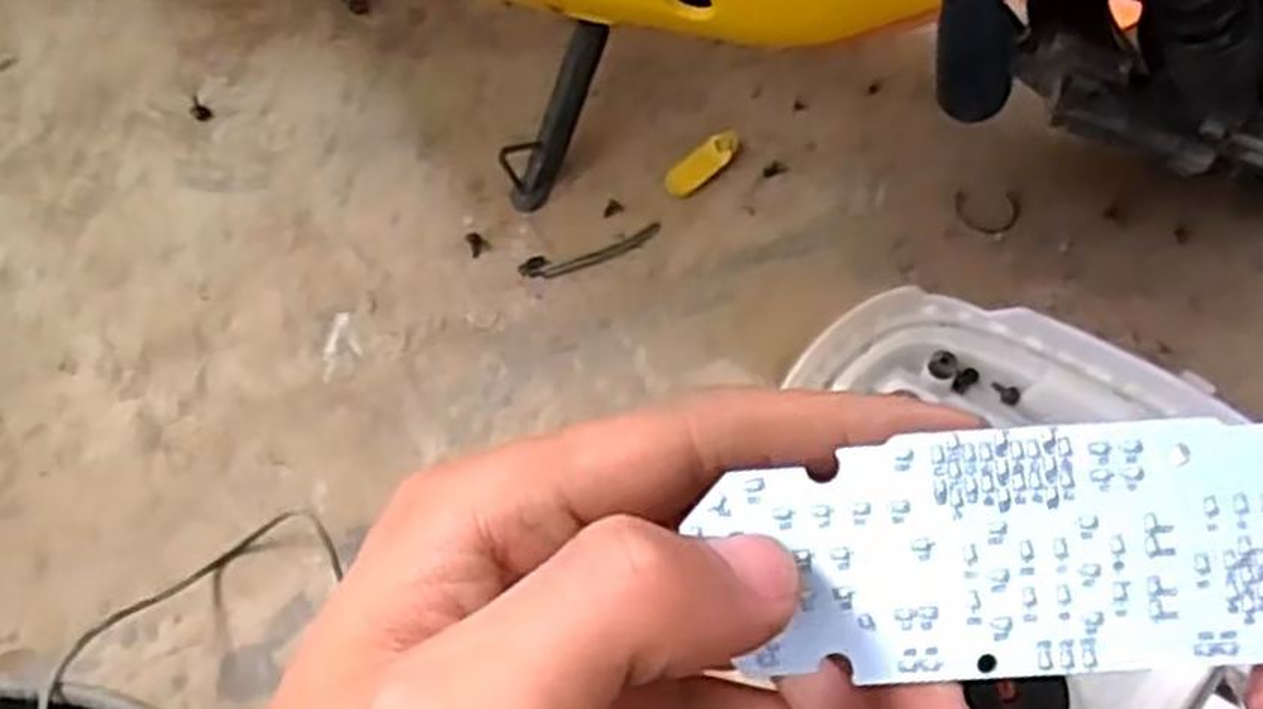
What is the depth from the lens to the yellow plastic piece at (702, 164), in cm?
90.8
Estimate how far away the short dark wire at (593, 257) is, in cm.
87.2
